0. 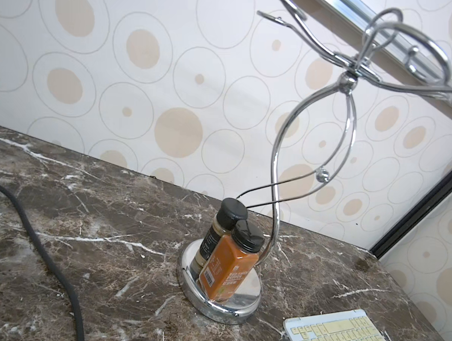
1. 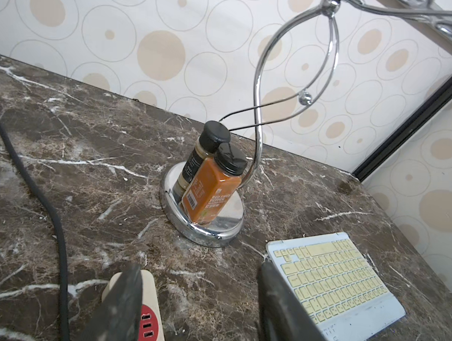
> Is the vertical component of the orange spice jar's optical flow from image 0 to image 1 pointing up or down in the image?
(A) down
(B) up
B
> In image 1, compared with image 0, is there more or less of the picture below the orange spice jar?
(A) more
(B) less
A
